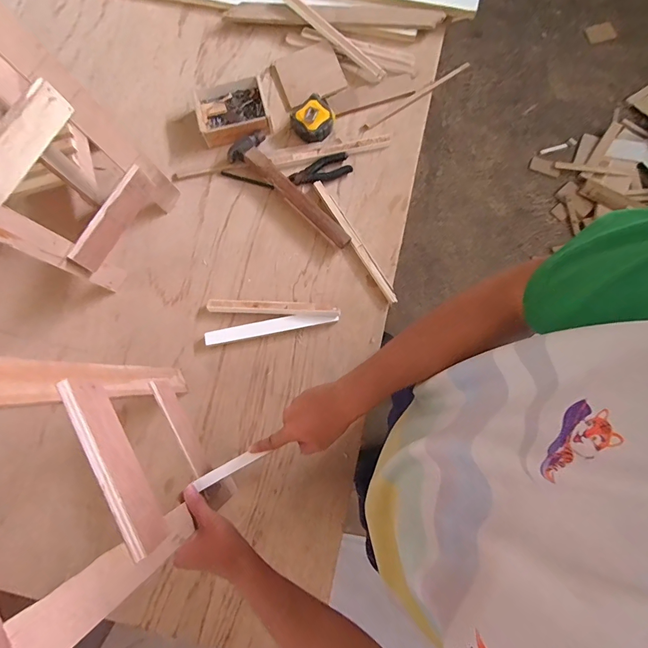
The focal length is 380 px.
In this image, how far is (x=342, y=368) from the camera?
68.7 centimetres

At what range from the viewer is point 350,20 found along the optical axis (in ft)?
2.686

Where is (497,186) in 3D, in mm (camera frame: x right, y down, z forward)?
(710, -559, 1536)

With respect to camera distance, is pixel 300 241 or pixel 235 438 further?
pixel 300 241

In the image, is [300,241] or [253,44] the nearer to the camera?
[300,241]

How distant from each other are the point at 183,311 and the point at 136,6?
0.726m

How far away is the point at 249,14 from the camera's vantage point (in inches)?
32.56

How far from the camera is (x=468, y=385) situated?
0.379 meters

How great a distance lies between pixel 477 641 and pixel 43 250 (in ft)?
2.295

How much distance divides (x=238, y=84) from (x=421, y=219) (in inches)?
36.84

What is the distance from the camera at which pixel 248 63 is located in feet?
2.717

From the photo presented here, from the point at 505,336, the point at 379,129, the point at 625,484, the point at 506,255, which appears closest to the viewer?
the point at 625,484

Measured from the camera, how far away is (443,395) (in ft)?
1.398

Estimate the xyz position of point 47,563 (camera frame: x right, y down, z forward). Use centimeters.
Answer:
(-46.1, 40.1, 62.8)

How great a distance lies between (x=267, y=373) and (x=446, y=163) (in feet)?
4.372

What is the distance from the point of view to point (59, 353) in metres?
0.705

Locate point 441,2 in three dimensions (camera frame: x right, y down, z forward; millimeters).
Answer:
(249, -680, 795)

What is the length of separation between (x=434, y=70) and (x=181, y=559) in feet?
3.250

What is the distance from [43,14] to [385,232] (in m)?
0.923

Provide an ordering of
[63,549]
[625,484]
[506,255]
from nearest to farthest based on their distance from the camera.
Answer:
1. [625,484]
2. [63,549]
3. [506,255]

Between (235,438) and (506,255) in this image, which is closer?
(235,438)

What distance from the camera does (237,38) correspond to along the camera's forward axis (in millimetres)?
828

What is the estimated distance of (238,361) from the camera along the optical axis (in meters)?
0.701
